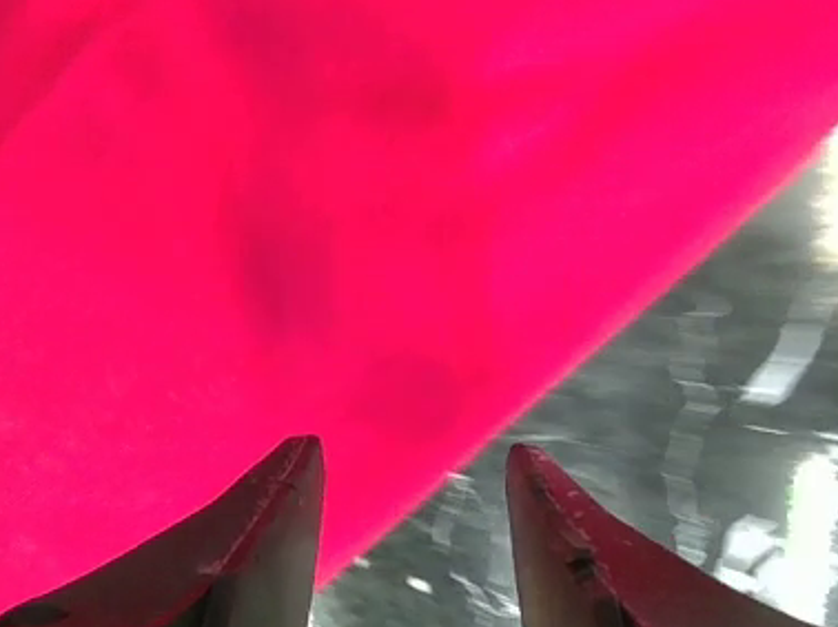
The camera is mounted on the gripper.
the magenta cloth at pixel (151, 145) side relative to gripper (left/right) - Left.
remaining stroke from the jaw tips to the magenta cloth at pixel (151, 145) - 0.04 m.
